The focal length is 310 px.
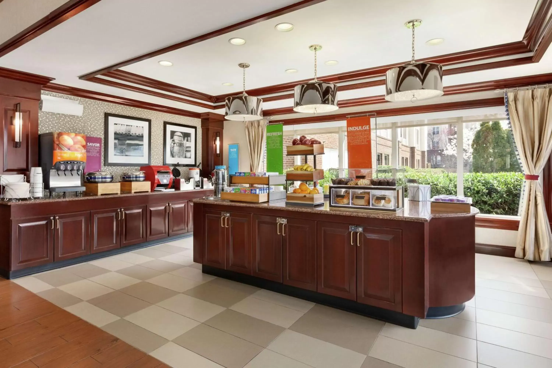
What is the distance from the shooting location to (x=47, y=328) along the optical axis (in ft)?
9.16

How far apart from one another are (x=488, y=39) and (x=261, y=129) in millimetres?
4852

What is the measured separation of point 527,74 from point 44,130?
24.9ft

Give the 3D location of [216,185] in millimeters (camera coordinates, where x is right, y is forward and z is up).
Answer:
(-862, 4539, -17)

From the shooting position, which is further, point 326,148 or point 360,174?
point 326,148

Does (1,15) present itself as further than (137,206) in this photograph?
No

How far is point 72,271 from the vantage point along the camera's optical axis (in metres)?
4.42

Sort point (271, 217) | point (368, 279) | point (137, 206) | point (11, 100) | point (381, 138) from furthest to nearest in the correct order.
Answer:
point (381, 138), point (137, 206), point (11, 100), point (271, 217), point (368, 279)

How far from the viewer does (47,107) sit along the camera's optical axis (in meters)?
4.95

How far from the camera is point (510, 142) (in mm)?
5516

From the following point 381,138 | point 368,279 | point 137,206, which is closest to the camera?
point 368,279

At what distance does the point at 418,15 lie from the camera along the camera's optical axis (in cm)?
307

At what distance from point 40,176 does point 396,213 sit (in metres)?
4.74

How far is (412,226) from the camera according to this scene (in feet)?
8.99

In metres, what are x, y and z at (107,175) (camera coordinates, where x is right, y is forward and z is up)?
(-2.84, 5.26, 0.14)

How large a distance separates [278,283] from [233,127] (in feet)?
17.3

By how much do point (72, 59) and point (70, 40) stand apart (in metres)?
0.64

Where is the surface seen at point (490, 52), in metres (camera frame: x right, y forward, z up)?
(2.73, 3.96, 1.68)

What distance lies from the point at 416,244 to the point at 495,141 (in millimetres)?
4209

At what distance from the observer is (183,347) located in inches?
98.5

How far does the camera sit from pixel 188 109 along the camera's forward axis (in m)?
7.23

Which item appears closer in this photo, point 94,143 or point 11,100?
point 11,100

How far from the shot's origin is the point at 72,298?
346 centimetres
